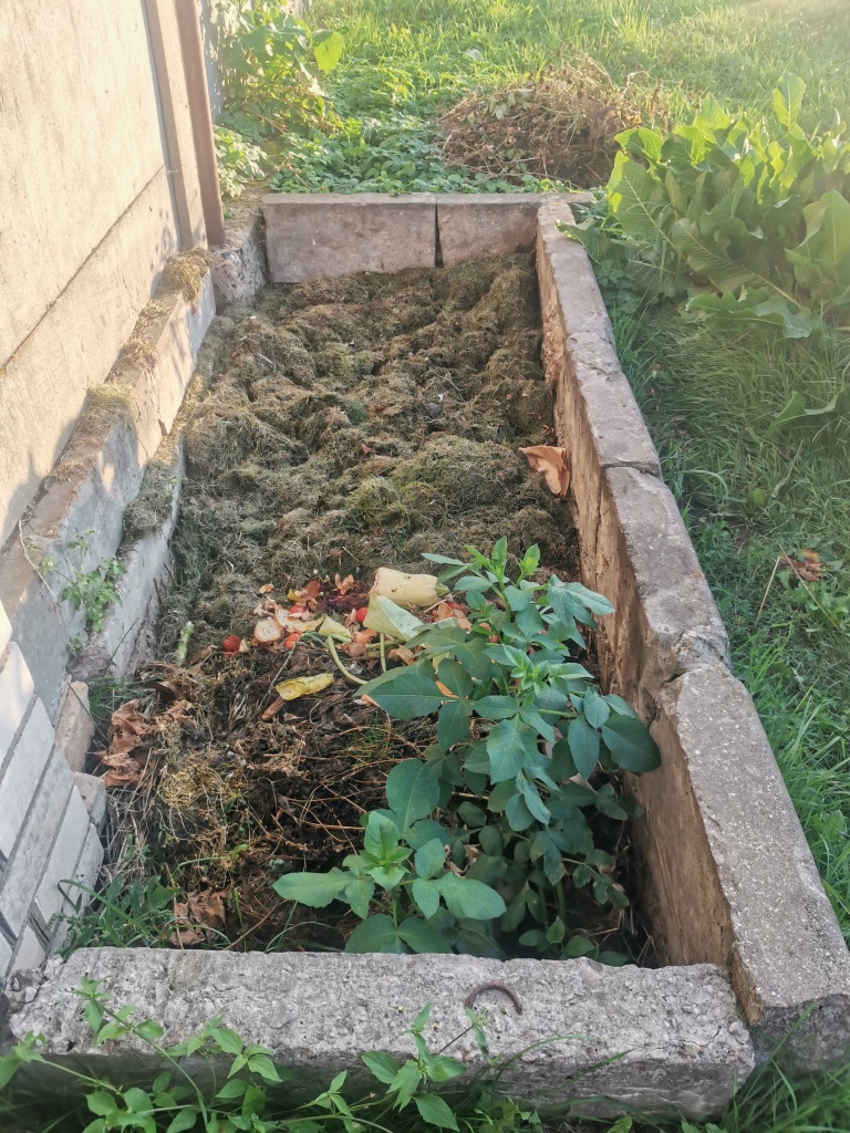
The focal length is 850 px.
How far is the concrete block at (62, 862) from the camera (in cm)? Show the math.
Edges: (83, 802), (42, 917)
Real size ≈ 24.4 cm
Apparent size = √((83 − 42)² + (917 − 802)²) = 122 px
Depth = focal length × real size ÷ apparent size = 850 × 24.4 ÷ 122 = 170.0 cm
